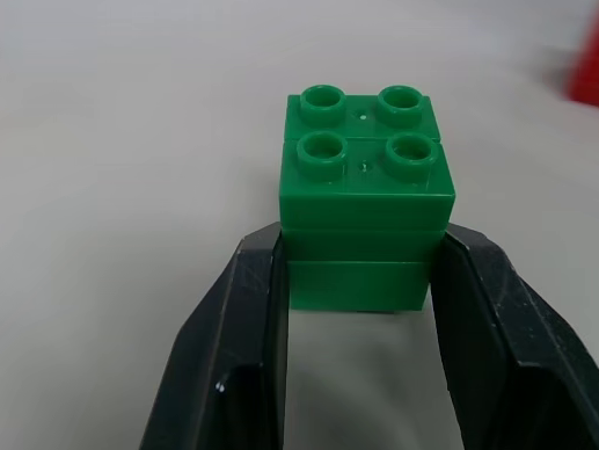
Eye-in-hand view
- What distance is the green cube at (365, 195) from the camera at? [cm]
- roughly 8.1 centimeters
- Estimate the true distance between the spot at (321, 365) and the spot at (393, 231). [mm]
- roughly 33 millimeters
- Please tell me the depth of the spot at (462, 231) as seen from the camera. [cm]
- roughly 9.1 centimeters
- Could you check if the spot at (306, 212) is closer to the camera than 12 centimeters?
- yes
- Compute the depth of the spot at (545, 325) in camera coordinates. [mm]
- roughly 64 millimeters
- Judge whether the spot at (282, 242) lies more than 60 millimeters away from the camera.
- yes
